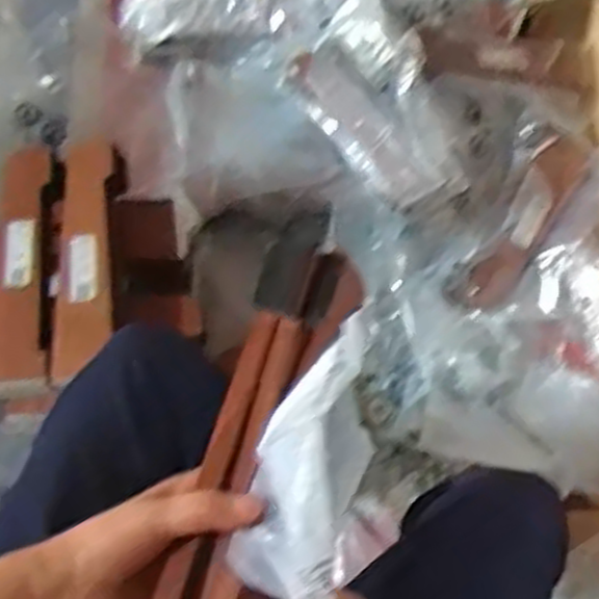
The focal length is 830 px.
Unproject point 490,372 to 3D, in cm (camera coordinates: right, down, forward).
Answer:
(25.0, 9.6, 108.1)

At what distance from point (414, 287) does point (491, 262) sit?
0.11 metres

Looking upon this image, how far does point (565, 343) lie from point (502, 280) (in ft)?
0.38

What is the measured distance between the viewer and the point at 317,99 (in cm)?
121.1

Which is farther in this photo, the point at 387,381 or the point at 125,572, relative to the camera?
the point at 387,381

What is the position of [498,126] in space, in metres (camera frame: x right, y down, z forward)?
(0.288, -0.250, 1.210)

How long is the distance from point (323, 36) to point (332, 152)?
0.16 meters

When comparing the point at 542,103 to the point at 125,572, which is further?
the point at 542,103

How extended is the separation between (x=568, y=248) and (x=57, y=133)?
0.70 metres

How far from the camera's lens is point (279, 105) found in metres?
1.22

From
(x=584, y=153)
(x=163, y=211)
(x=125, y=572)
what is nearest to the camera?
(x=125, y=572)

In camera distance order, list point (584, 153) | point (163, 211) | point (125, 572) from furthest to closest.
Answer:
point (584, 153) > point (163, 211) > point (125, 572)

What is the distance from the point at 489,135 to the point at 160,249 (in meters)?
0.52

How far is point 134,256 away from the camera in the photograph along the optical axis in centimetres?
100.9

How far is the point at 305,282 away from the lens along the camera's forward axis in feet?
1.74

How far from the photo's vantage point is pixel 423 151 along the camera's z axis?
1062 mm

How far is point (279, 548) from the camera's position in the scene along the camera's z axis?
453mm

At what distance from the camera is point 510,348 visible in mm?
1091

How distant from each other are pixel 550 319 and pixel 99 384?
2.142 ft

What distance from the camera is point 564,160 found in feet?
3.80

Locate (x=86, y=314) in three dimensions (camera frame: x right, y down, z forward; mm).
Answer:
(-246, 18, 965)

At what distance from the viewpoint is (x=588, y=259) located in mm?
1070

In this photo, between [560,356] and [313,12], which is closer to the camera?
[560,356]
